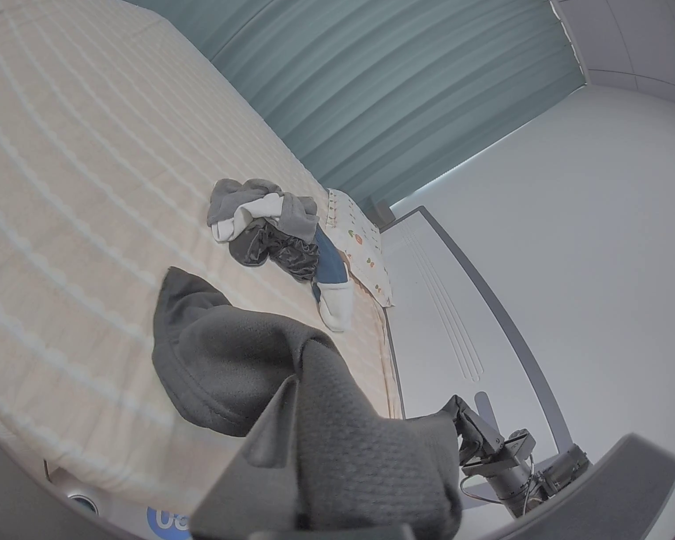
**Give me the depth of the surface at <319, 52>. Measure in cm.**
111.6cm

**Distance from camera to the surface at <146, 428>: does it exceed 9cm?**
yes

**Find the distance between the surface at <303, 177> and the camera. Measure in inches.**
44.7in

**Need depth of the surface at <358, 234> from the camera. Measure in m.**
1.002m

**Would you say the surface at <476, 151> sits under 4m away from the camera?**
yes

